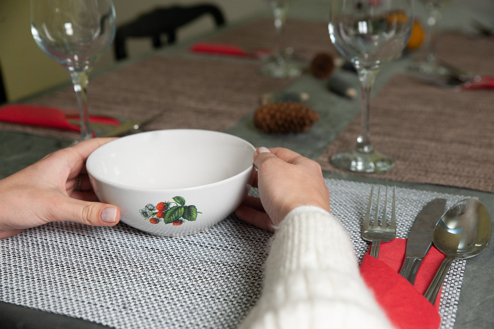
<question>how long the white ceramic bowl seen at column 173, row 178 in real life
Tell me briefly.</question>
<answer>0.154 meters, roughly.</answer>
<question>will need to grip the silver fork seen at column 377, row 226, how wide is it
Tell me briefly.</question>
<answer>Probably around 0.029 meters.</answer>
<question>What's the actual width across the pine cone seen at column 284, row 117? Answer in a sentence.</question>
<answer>It measures about 0.039 meters.</answer>
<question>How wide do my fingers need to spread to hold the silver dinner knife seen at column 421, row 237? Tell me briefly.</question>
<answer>0.022 meters, roughly.</answer>
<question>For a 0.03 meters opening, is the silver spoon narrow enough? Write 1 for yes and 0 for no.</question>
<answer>0</answer>
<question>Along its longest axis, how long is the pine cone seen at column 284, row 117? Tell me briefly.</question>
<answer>Around 0.081 meters, longest side.</answer>
